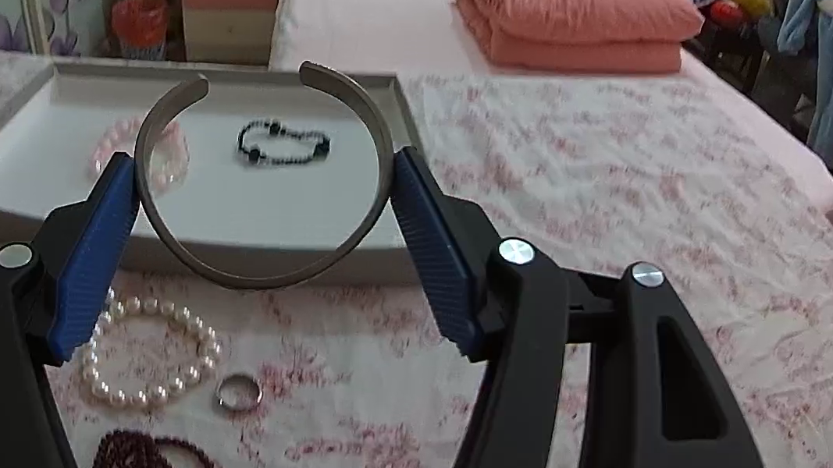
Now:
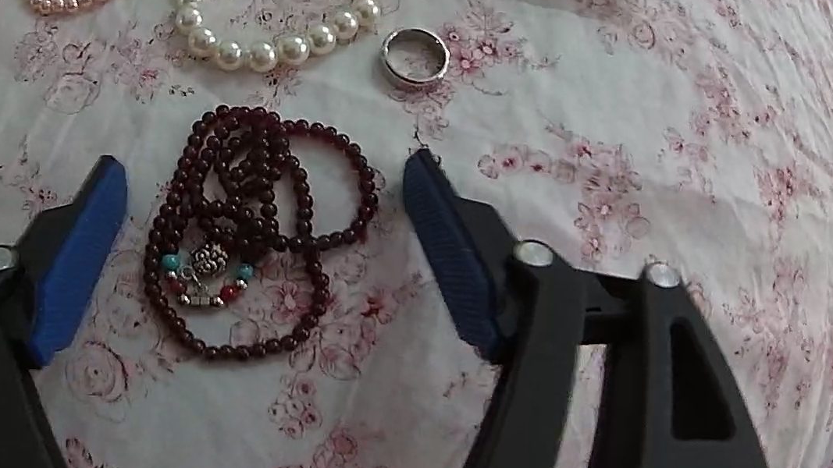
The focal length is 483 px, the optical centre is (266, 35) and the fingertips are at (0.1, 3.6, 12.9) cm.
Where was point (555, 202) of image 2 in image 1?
out of view
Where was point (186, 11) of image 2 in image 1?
[88, 369]
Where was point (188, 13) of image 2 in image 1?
[89, 371]
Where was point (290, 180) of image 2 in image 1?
out of view
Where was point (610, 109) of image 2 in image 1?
[396, 399]
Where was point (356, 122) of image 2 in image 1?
[202, 435]
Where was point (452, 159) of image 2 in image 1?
[266, 452]
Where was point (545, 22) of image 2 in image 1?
[343, 347]
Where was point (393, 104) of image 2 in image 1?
[226, 422]
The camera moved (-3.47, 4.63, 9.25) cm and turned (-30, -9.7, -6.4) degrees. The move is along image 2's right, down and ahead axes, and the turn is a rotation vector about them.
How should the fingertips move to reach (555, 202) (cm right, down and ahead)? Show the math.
Same point in image 1: out of view, so can't triangulate
Depth ≈ 11.3 cm
Right of the camera ≈ 8.2 cm
Down from the camera ≈ 4.7 cm
From the fingertips = (right, down, depth) - fingertips = (8.2, 4.7, 11.3) - (0.1, 3.6, 12.9) = (8.1, 1.1, -1.6) cm
Between the fingers? no
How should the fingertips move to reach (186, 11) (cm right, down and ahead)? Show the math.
Same point in image 1: (88, 369)
Lens distortion: too large to triangulate
Depth ≈ 15.1 cm
Right of the camera = (x - centre x) * depth / focal length = (186 - 266) * 15.1 / 483 = -2.5 cm
Down from the camera = (y - centre y) * depth / focal length = (11 - 35) * 15.1 / 483 = -0.8 cm
From the fingertips = (right, down, depth) - fingertips = (-2.5, -0.8, 15.1) - (0.1, 3.6, 12.9) = (-2.6, -4.4, 2.2) cm
Between the fingers? no
